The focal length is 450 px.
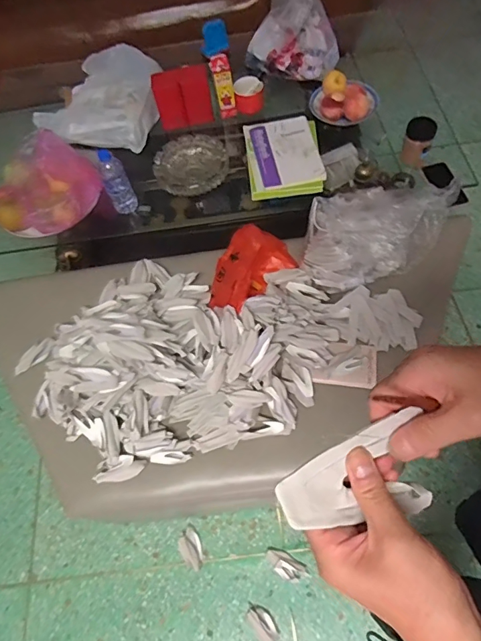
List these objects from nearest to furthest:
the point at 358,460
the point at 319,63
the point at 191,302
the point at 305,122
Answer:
the point at 358,460, the point at 191,302, the point at 305,122, the point at 319,63

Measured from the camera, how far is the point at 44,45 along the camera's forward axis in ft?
7.369

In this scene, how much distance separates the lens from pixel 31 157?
134.5cm

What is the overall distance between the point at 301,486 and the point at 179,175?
48.70 inches

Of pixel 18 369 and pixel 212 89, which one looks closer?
pixel 18 369

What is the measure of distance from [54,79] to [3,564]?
7.320ft

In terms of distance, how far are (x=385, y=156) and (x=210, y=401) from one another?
170.7 cm

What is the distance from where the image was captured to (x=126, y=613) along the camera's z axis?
117.6 centimetres

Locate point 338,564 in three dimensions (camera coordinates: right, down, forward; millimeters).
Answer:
(59, 148, 269)

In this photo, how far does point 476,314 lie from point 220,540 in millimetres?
1157

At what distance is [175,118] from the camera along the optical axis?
153.3 cm

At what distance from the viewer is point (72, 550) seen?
4.173 feet

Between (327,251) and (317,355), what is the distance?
25.1cm

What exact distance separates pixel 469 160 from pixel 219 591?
202.2 centimetres

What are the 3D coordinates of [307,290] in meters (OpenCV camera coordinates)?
(0.166, -0.073, 1.097)

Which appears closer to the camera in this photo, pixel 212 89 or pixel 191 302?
pixel 191 302

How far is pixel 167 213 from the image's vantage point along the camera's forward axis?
1.846 meters

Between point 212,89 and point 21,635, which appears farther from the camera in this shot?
point 212,89

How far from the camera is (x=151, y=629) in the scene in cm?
114.6

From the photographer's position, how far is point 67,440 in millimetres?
1048

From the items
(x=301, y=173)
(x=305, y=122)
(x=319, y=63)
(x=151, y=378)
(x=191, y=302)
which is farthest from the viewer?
(x=319, y=63)

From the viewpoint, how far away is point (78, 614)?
118.8cm

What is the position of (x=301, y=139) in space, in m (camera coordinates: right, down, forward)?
(0.193, -0.570, 1.401)
